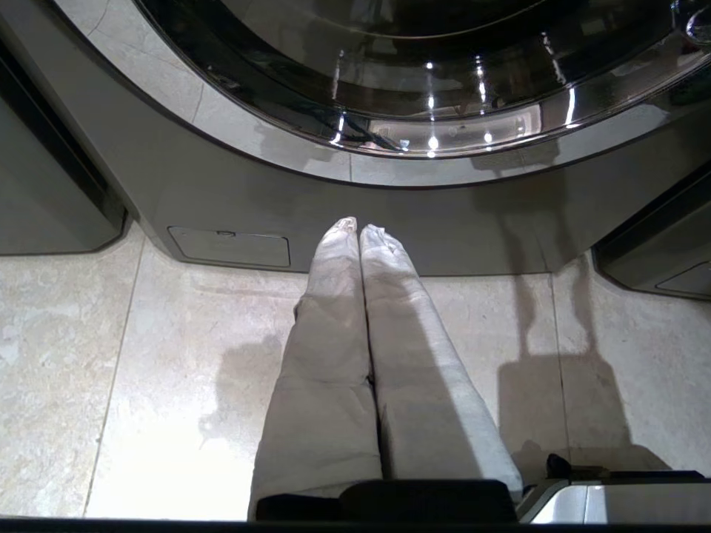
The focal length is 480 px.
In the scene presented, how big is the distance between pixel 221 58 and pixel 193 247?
1.276 feet

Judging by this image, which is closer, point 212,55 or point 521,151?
point 212,55

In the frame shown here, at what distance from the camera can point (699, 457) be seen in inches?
29.59

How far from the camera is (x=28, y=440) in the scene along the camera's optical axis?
2.208 feet

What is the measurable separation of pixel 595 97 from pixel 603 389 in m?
0.515

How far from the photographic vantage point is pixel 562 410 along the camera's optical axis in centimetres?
75.7

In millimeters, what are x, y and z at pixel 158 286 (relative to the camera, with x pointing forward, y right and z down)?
(772, -321, 33)

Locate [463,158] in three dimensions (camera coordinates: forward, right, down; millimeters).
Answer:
(468, 99, -101)

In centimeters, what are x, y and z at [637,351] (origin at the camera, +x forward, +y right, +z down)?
(80.3, 43.9, 13.3)

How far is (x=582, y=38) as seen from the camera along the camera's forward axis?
38.3cm

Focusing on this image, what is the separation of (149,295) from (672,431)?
0.825m

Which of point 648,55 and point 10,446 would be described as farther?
point 10,446

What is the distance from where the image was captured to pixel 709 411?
778 mm

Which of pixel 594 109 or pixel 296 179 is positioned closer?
pixel 594 109

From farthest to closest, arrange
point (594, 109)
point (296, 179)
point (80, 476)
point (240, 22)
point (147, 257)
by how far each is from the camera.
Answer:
point (147, 257), point (80, 476), point (296, 179), point (594, 109), point (240, 22)

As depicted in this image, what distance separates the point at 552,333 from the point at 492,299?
0.106m

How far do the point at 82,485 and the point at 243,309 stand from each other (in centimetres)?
33.9

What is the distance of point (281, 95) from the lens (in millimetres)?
404

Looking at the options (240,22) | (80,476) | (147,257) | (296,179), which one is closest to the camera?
(240,22)

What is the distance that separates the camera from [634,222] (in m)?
0.747

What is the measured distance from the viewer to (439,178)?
500 mm

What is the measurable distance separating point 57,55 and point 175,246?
366mm

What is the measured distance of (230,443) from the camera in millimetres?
696
